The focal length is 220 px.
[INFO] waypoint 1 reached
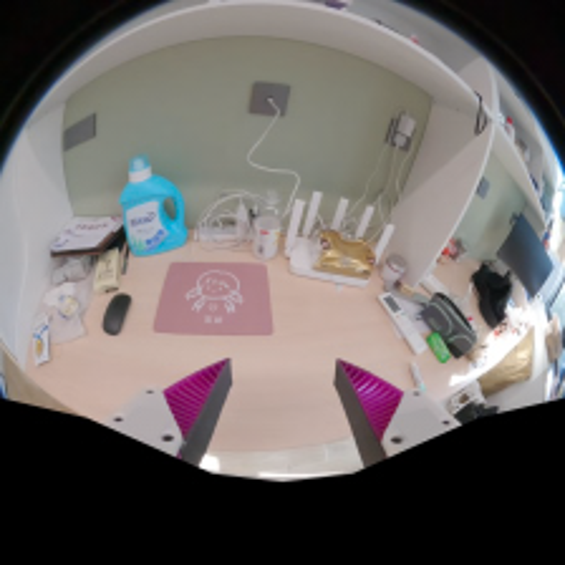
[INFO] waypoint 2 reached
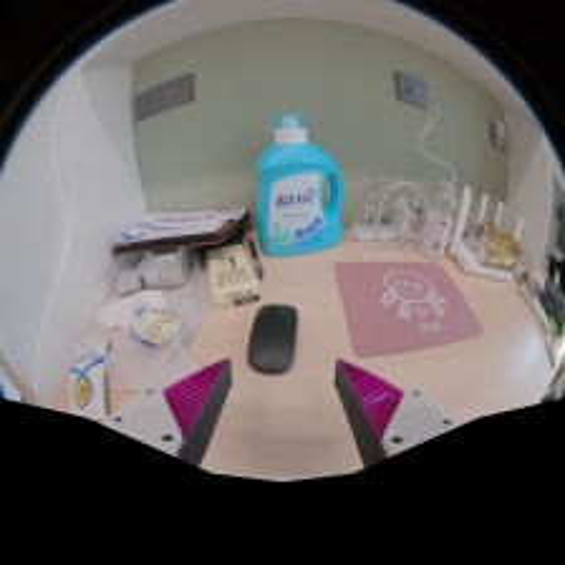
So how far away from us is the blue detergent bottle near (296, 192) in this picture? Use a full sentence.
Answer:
The distance from the camera to the blue detergent bottle near (296, 192) comes out to 36.7 cm.
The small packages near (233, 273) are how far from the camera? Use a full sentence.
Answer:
Seen from the camera, the small packages near (233, 273) lie at a depth of 35.6 cm.
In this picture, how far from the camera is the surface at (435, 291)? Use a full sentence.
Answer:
The surface at (435, 291) appears at a camera distance of 34.1 cm.
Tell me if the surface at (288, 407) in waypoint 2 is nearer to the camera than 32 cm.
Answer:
Yes
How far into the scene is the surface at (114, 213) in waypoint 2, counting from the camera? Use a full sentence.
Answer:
Looking through the camera, the surface at (114, 213) in waypoint 2 is about 38.1 cm away.
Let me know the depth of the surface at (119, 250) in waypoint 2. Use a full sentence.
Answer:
The surface at (119, 250) in waypoint 2 appears at a camera distance of 36.5 cm.
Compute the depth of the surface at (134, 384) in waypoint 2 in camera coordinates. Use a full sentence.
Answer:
The distance from the camera to the surface at (134, 384) in waypoint 2 comes out to 21.3 cm.
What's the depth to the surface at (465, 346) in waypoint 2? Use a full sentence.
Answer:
The distance between the lens and the surface at (465, 346) in waypoint 2 is 23.9 cm.
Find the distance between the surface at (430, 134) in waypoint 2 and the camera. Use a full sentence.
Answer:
The surface at (430, 134) in waypoint 2 appears at a camera distance of 35.4 cm.
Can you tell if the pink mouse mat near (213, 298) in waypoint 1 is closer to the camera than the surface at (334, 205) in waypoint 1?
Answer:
Yes
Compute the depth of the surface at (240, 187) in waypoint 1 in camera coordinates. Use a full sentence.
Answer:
Measured from the camera, the surface at (240, 187) in waypoint 1 is 57.7 cm away.
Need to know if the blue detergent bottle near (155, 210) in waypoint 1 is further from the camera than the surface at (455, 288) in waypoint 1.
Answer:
No
